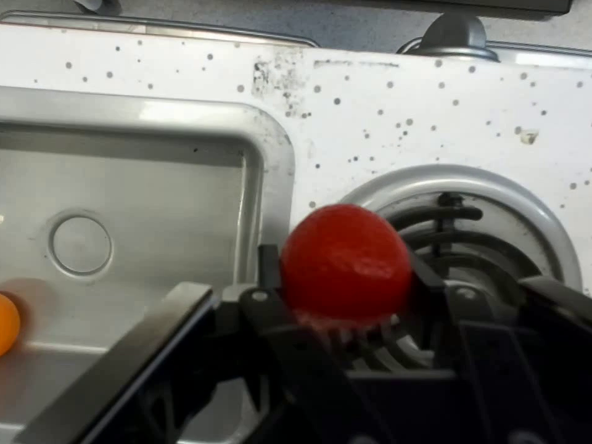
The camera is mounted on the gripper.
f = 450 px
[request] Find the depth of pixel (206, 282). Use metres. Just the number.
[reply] 0.29
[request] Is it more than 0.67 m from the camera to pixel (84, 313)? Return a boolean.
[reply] False
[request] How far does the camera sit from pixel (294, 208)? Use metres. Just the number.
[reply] 0.22
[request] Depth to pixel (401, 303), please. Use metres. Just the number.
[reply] 0.15
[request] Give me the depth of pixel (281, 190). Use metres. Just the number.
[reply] 0.22
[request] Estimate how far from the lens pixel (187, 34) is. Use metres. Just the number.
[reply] 0.21
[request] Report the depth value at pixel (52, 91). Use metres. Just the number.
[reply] 0.21
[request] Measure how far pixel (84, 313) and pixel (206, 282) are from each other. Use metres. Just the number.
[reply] 0.09
